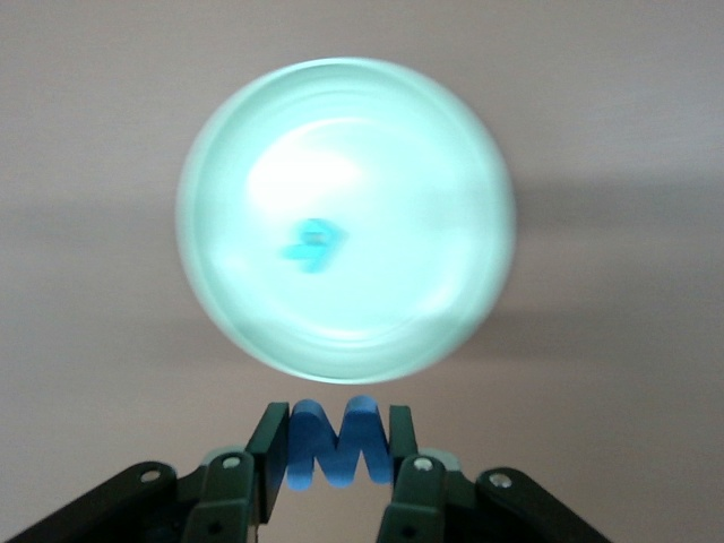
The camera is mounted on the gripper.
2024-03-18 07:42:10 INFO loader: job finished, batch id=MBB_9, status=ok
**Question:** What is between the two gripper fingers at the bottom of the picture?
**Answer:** A blue letter M

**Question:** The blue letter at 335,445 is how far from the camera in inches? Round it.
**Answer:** 6

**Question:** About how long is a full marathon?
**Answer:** A full marathon is about 42.2 kilometres long.

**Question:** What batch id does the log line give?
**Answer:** MBB_9

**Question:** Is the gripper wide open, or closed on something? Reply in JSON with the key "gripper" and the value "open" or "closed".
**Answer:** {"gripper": "closed"}

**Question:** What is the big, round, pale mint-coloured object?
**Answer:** It is a plate.

